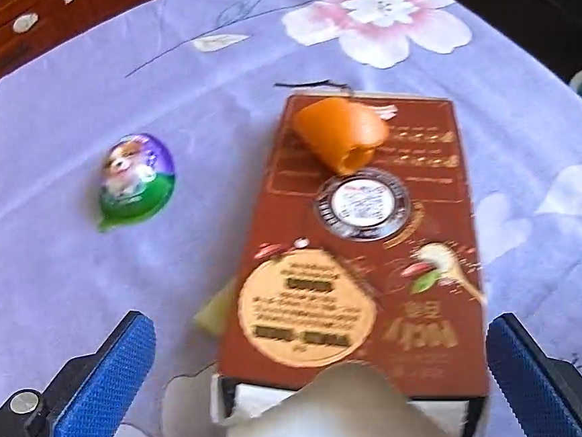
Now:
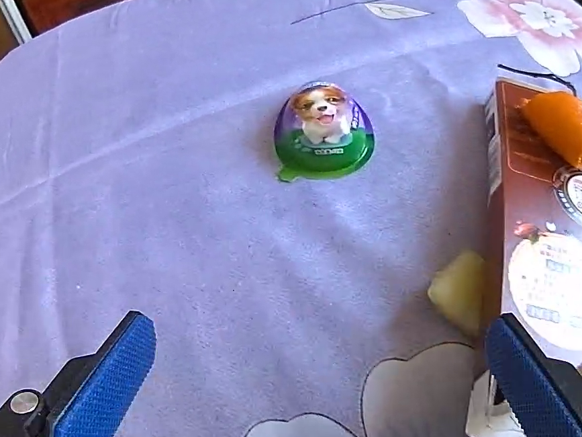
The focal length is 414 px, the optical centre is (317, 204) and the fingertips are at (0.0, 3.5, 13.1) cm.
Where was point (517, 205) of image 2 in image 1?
[265, 228]
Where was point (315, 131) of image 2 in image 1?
[115, 186]
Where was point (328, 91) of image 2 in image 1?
[127, 146]
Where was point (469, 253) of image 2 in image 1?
[236, 277]
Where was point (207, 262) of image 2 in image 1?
[51, 309]
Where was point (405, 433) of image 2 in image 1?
out of view
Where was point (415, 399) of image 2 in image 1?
[202, 409]
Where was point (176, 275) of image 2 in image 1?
[32, 322]
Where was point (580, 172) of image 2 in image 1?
[356, 177]
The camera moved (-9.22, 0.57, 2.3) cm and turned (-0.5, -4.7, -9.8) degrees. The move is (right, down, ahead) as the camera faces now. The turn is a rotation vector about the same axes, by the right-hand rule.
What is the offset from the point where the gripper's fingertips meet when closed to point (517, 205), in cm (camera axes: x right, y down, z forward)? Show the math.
In image 1: (265, 228)
Lens distortion: too large to triangulate
Depth by eye ≈ 15.8 cm
Right of the camera ≈ 8.3 cm
Down from the camera ≈ 0.0 cm
From the fingertips = (right, down, depth) - fingertips = (8.3, 0.0, 15.8) - (0.0, 3.5, 13.1) = (8.3, -3.5, 2.7) cm
Between the fingers? no
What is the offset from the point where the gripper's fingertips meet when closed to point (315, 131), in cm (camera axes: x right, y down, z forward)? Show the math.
In image 1: (115, 186)
Lens distortion: too large to triangulate
Depth by eye ≈ 20.0 cm
Right of the camera = (x - centre x) * depth / focal length = (315 - 317) * 20.0 / 414 = -0.1 cm
Down from the camera = (y - centre y) * depth / focal length = (131 - 204) * 20.0 / 414 = -3.5 cm
From the fingertips = (right, down, depth) - fingertips = (-0.1, -3.5, 20.0) - (0.0, 3.5, 13.1) = (-0.1, -7.0, 6.9) cm
Between the fingers? no
